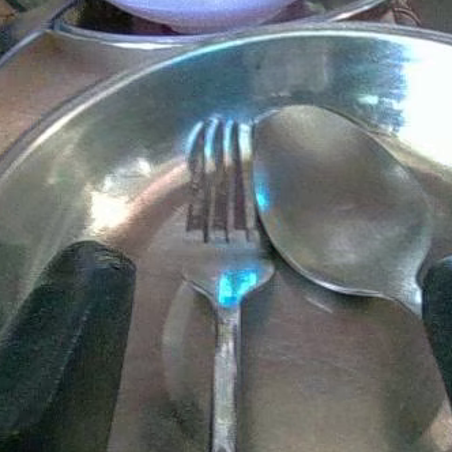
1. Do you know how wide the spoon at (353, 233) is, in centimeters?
4.9 centimeters.
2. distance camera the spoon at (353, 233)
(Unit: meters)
0.144 meters.
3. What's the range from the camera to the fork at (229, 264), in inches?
5.6 inches.
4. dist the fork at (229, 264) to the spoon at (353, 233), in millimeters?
34 millimeters.
